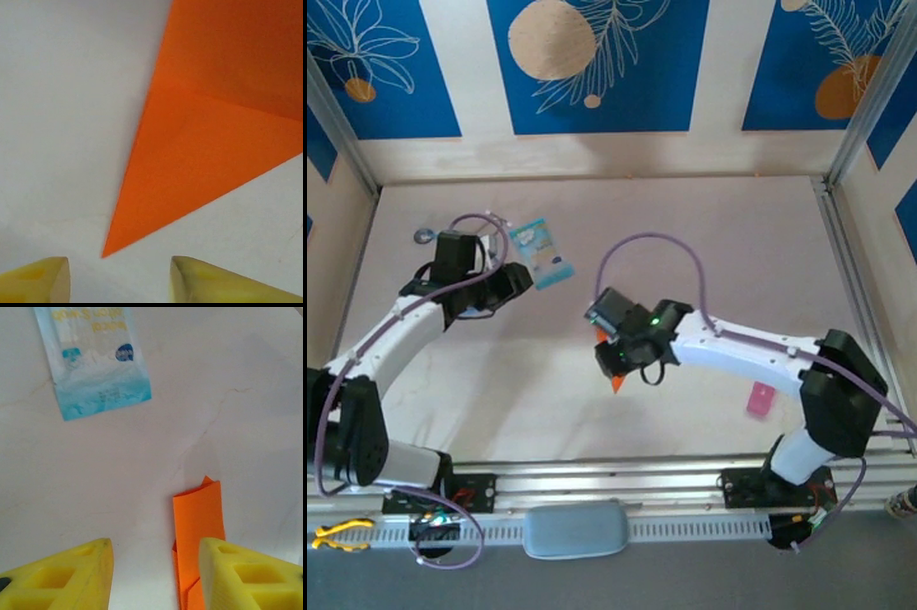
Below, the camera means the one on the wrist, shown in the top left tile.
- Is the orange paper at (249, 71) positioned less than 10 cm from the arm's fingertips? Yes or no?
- no
